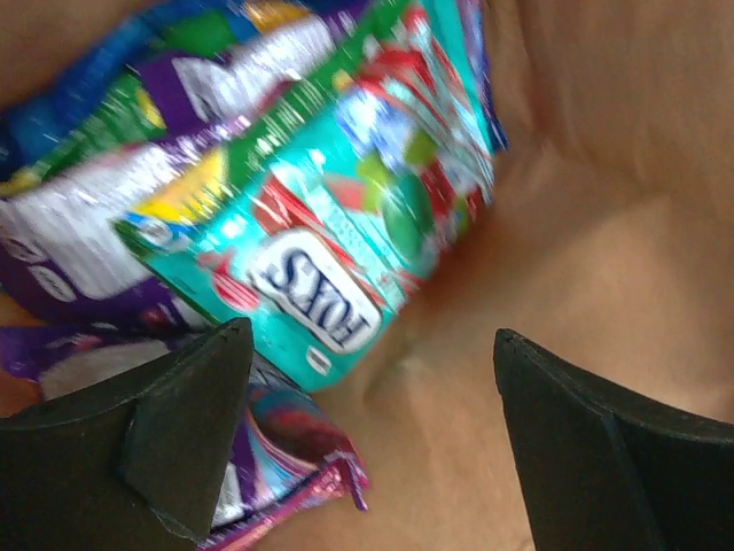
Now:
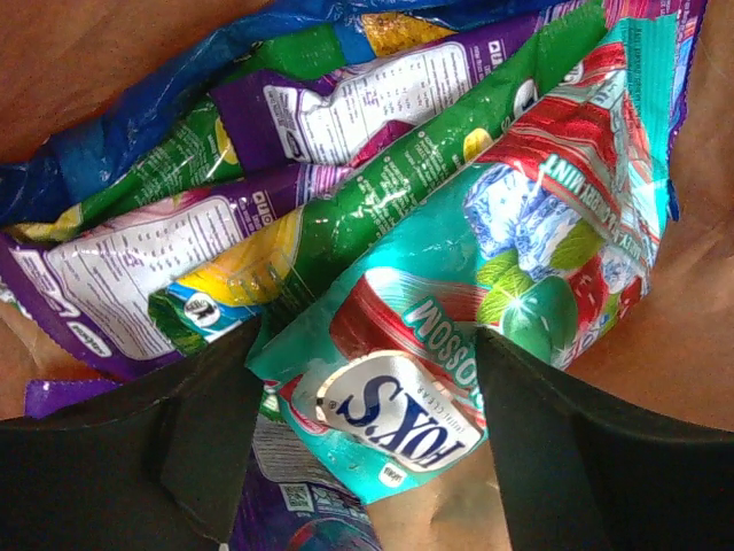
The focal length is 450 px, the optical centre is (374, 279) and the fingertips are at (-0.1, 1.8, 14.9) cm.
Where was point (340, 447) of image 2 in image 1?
[269, 326]
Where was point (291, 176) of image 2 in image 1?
[209, 128]
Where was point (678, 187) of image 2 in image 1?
[502, 121]
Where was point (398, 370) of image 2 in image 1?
[306, 243]
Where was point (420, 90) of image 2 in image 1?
[297, 54]
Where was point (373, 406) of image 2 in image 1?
[289, 273]
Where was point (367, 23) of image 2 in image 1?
[249, 8]
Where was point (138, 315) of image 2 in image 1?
[97, 252]
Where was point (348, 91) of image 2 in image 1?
[244, 61]
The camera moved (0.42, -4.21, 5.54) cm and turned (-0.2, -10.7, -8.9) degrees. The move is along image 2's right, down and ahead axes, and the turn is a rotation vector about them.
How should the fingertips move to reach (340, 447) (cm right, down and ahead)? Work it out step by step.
Same point in image 1: (269, 326)
Lens distortion: small
With the camera's turn undone = (269, 326) rotated by (0.2, 10.7, 8.9) degrees = (349, 313)
Disparity in y = 313 - 447 = -134 px
Pixels from centre = 313 - 279 = 34 px
Depth = (focal length * move down - pixels from centre * move ahead) / disparity = (450 * (-4.21) - 34 * 5.54) / (-134) = (-1894.5 - 188.36) / (-134) = -2082.86 / (-134) = 15.5 cm
Right of the camera = (x - centre x) * depth / focal length = (340 - 374) * 15.5 / 450 = -1.2 cm
Down from the camera = (y - centre y) * depth / focal length = (447 - 279) * 15.5 / 450 = 5.8 cm
Offset = (right, down, depth) - fingertips = (-1.2, 5.8, 15.5) - (-0.1, 1.8, 14.9) = (-1.1, 4.0, 0.6) cm
Between the fingers? no
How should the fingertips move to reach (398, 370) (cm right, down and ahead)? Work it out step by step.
Same point in image 1: (306, 243)
Lens distortion: small
With the camera's turn undone = (306, 243) rotated by (0.2, 10.7, 8.9) degrees = (397, 238)
Disparity in y = 238 - 370 = -132 px
Pixels from centre = 238 - 279 = -41 px
Depth = (focal length * move down - pixels from centre * move ahead) / disparity = (450 * (-4.21) - (-41) * 5.54) / (-132) = (-1894.5 - (-227.14)) / (-132) = -1667.36 / (-132) = 12.6 cm
Right of the camera = (x - centre x) * depth / focal length = (398 - 374) * 12.6 / 450 = 0.7 cm
Down from the camera = (y - centre y) * depth / focal length = (370 - 279) * 12.6 / 450 = 2.5 cm
Offset = (right, down, depth) - fingertips = (0.7, 2.5, 12.6) - (-0.1, 1.8, 14.9) = (0.8, 0.7, -2.3) cm
Between the fingers? maybe
